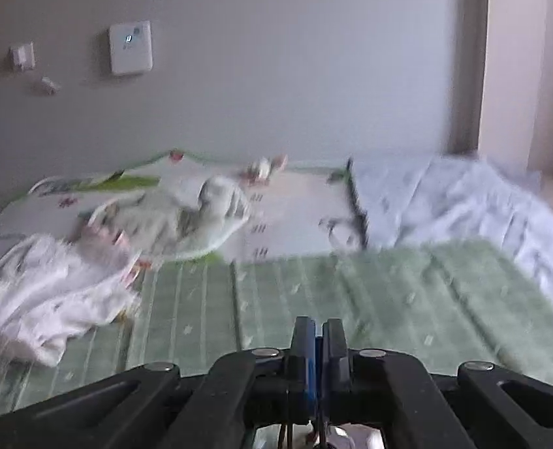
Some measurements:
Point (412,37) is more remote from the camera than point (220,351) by 28.2 inches.
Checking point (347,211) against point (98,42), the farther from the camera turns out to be point (98,42).
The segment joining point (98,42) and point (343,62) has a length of 31.0 inches.
